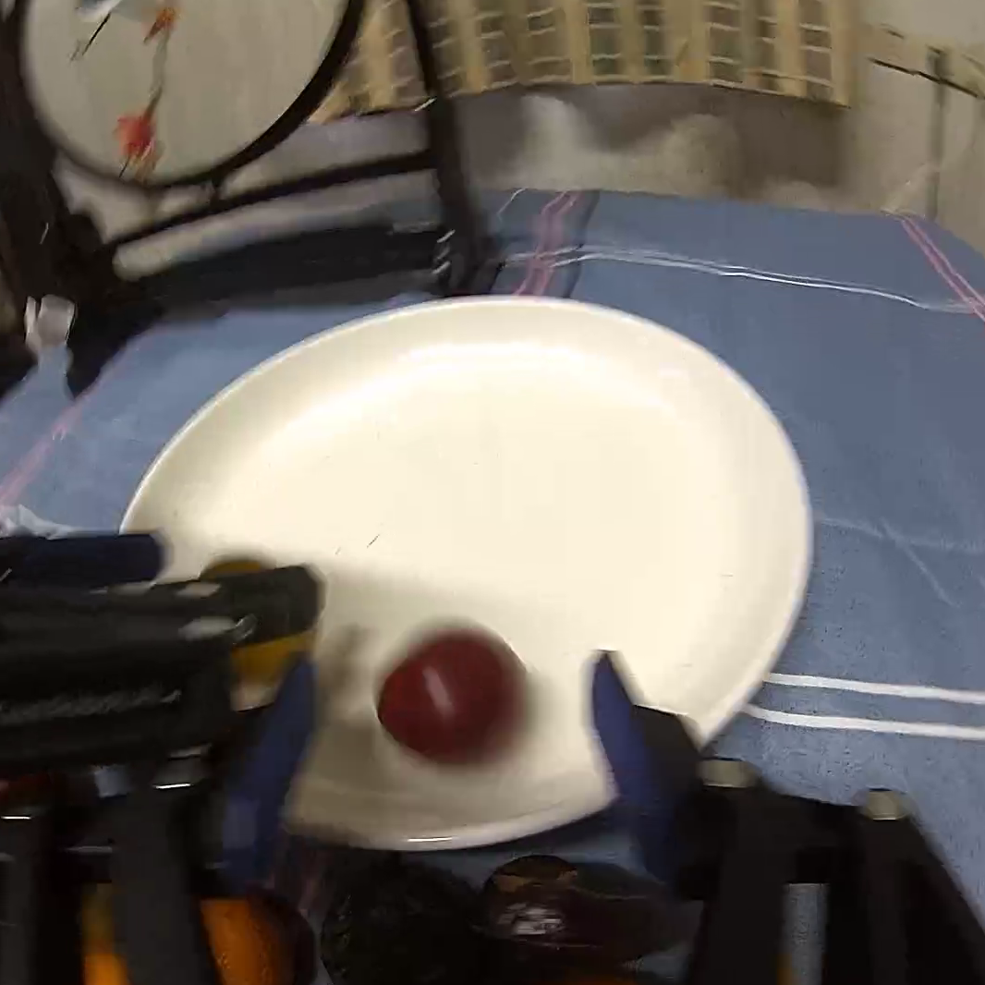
I'm about to grab the dark red fruit @ 454,699. How wide is it? Answer: 3.6 cm
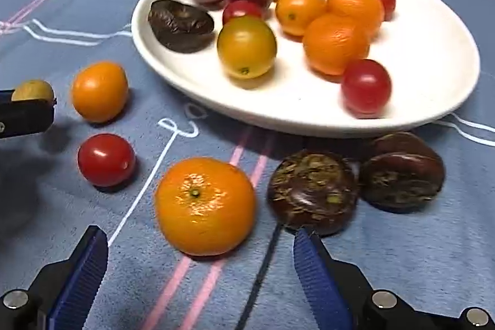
I'm about to grab the small orange fruit @ 204,200. How wide is it? Answer: 4.1 cm
